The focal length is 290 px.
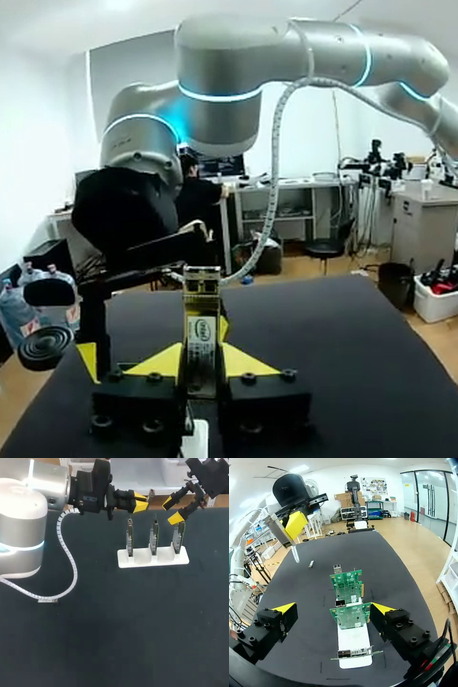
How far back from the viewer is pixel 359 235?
258.3 centimetres

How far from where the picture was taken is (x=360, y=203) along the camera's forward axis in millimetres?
2474

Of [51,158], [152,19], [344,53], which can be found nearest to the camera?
[344,53]

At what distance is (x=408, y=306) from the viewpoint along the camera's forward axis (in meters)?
1.693

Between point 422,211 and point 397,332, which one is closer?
point 397,332

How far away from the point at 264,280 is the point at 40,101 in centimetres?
287.6

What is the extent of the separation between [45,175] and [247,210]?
2.119 m

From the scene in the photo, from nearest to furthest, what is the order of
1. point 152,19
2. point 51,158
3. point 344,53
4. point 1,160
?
point 344,53
point 1,160
point 152,19
point 51,158

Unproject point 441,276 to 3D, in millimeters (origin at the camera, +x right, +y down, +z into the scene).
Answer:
(1477, 307, 1558)

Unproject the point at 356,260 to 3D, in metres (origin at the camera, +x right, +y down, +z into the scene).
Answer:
(1.222, 0.286, 2.523)

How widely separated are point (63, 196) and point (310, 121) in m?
2.791

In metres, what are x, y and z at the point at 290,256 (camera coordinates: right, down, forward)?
(0.628, 0.274, 2.873)

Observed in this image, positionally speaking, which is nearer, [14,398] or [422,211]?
[14,398]

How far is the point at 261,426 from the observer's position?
6.6 cm

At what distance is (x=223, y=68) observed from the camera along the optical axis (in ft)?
0.831

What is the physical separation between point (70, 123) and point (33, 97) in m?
0.687

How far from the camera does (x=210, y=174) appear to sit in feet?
8.971

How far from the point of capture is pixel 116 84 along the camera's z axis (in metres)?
2.749

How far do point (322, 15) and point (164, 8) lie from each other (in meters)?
1.650

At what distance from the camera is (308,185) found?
250.0 cm

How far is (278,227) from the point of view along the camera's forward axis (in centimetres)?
297.3

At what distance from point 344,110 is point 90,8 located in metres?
2.722

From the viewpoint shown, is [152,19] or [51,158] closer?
[152,19]
